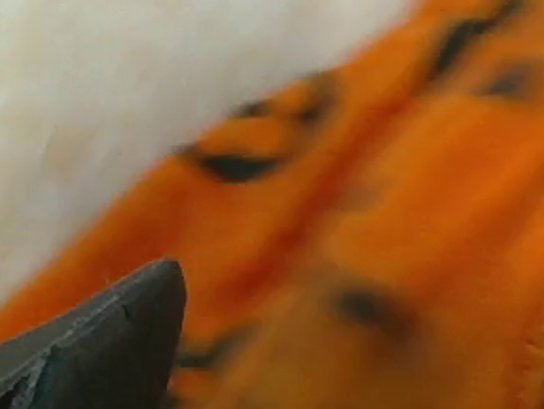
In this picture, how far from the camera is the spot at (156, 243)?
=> Its depth is about 257 millimeters.
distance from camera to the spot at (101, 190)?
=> Around 267 millimeters.
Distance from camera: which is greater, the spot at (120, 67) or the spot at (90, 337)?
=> My answer is the spot at (120, 67).
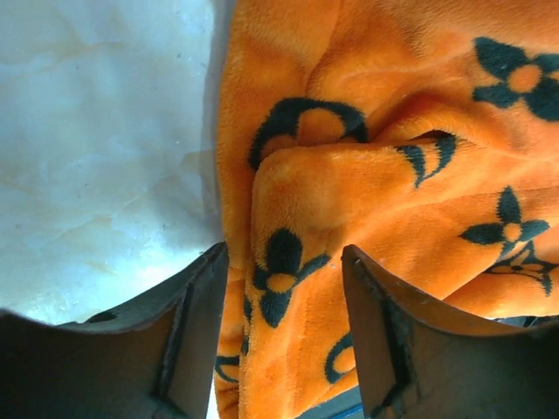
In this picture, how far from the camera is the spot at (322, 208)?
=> Its depth is about 128 millimeters.
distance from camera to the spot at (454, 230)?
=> Around 181 millimeters.
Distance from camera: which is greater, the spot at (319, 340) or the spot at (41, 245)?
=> My answer is the spot at (319, 340).
